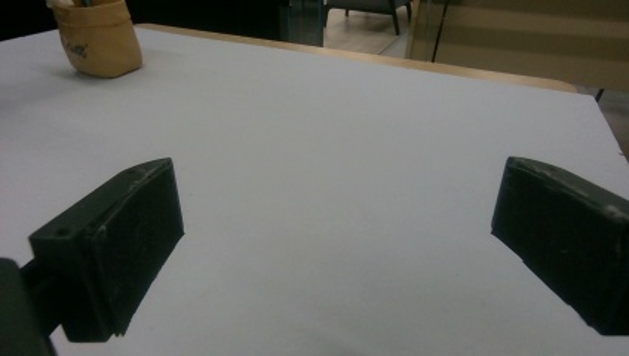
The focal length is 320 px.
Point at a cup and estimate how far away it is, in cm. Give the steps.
Location: (100, 40)
Opposite edges: (63, 45), (130, 22)
Span in pixels = sqrt((130 - 63)**2 + (45 - 22)**2) = 71 px
Actual span ~ 8.1 cm
Distance from the camera = focal length * actual span / span in pixels = 320 * 8.1 / 71 = 36.5 cm
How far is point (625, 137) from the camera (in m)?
1.575
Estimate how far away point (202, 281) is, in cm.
16.3
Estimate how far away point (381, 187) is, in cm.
22.1
